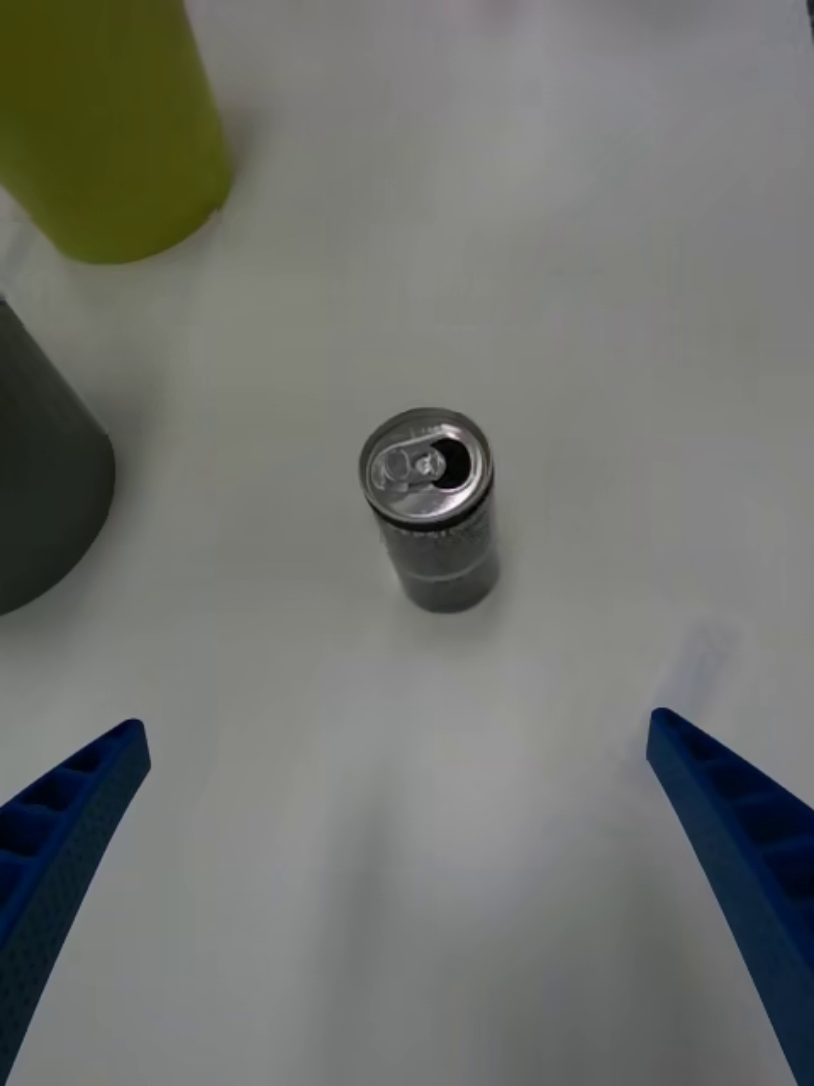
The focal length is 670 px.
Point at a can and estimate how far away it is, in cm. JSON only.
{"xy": [431, 492], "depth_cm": 25.4}
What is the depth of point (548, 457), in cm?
36.8
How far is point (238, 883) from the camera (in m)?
0.301
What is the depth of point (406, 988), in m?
0.273
